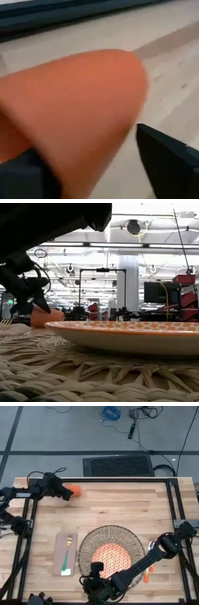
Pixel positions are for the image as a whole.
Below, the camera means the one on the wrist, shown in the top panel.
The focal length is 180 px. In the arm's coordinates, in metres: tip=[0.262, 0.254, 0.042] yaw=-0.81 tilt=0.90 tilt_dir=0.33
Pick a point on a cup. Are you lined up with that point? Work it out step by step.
Cup: at (71, 105)
Where the gripper would land if it went straight down: (105, 132)
Gap right in the image ≈ -0.030 m
Gap up in the image ≈ 0.004 m
Image right, in the arm's axes = (cos(yaw), sin(yaw)) = (cos(-0.81), sin(-0.81)) = (0.689, -0.724)
Image up, in the arm's axes = (-sin(yaw), cos(yaw)) = (0.724, 0.689)
Move = gap right × image right + gap up × image up = -0.030 × (0.689, -0.724) + 0.004 × (0.724, 0.689) = (-0.018, 0.024) m
New position = tip + move = (0.262, 0.254) + (-0.018, 0.024) = (0.244, 0.278) m
Length of the move = √((-0.018)² + 0.024²) = 0.030 m
Lined up (within 0.02 m)? 0.030 ≥ 0.02, so no
